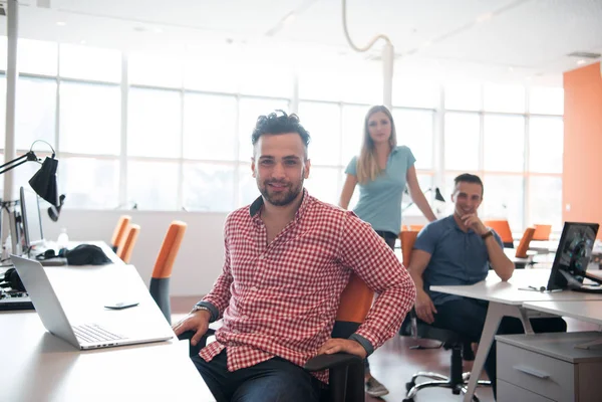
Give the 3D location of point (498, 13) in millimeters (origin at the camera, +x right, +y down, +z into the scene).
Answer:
(2303, -2186, 6492)

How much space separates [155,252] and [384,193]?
4.47 meters

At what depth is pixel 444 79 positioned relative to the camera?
380 inches

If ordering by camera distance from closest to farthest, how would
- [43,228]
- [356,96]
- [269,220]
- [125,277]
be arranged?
[269,220] → [125,277] → [43,228] → [356,96]

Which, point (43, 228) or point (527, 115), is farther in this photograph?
point (527, 115)

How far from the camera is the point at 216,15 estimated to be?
21.8 feet

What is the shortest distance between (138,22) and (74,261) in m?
4.56

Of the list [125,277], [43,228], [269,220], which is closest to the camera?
[269,220]

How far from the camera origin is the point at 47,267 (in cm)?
302

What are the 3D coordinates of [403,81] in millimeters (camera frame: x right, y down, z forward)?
(1821, -2106, 9844)

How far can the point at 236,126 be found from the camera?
917cm

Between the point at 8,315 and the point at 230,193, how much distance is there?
24.6 feet

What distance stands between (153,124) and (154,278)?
627 centimetres

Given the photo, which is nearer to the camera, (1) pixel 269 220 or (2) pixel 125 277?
(1) pixel 269 220

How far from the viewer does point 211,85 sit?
9062mm

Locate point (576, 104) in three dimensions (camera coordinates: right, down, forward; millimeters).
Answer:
(4402, -1547, 8883)

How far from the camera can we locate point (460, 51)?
26.1ft

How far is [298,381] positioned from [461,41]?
22.6ft

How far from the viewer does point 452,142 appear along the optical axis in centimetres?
1046

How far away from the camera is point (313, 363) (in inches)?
54.7

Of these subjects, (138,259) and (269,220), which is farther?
(138,259)

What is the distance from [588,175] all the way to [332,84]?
14.4ft

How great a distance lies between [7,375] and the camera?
1.11 metres
